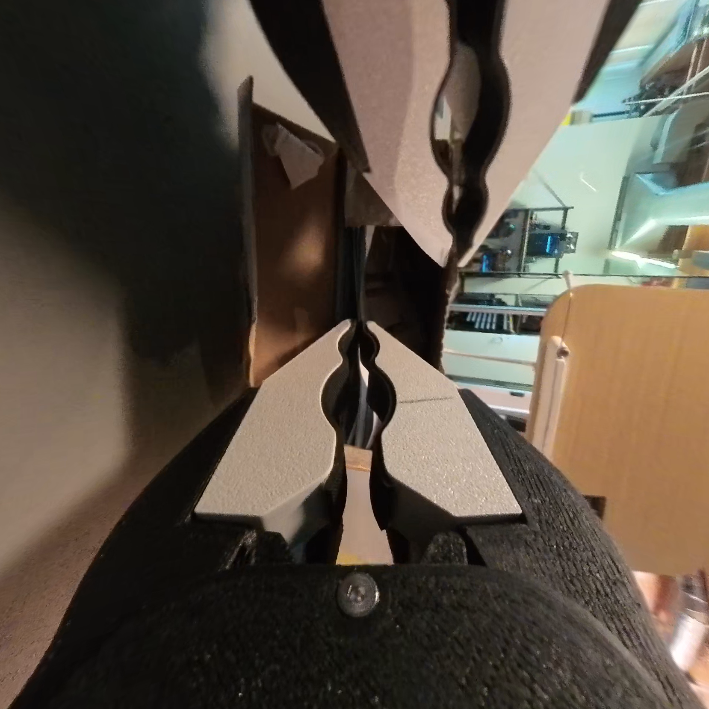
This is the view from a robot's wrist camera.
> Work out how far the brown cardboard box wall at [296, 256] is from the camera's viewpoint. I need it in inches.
5.2 inches.
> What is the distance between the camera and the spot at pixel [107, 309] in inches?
3.7 inches.
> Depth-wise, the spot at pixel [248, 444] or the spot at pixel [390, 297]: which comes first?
The spot at pixel [248, 444].
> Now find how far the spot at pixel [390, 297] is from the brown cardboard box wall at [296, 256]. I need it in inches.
2.3 inches.
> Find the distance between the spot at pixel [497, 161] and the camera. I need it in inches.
4.0 inches.
